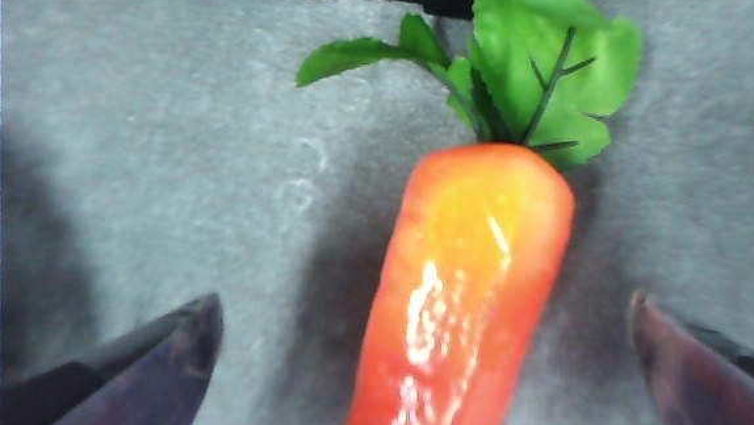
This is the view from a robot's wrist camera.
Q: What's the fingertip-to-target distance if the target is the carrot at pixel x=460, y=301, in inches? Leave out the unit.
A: 0.6
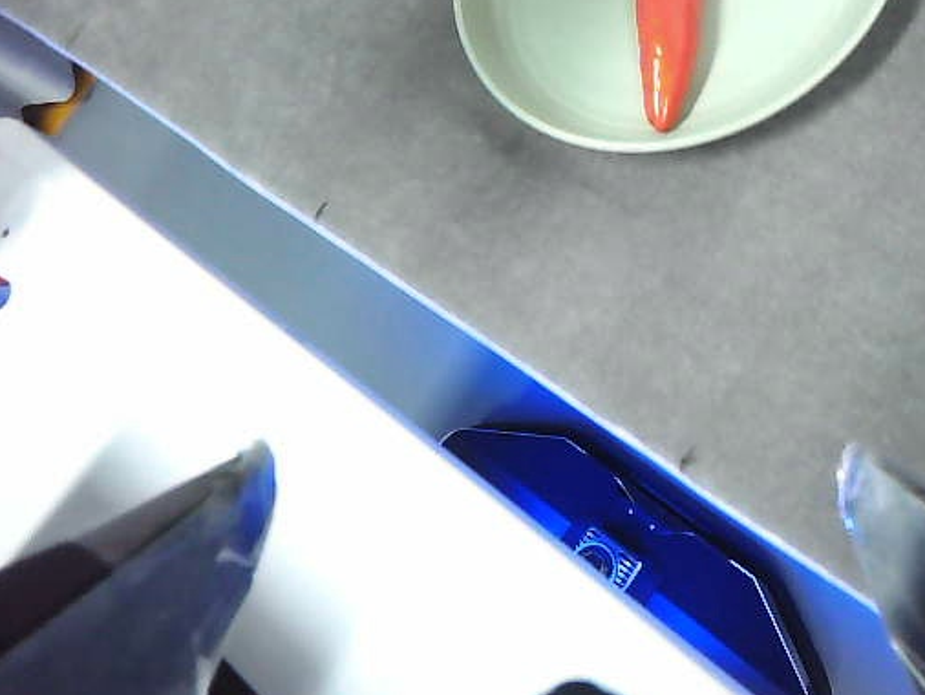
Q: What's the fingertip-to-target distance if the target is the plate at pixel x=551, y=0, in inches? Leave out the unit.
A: 12.4
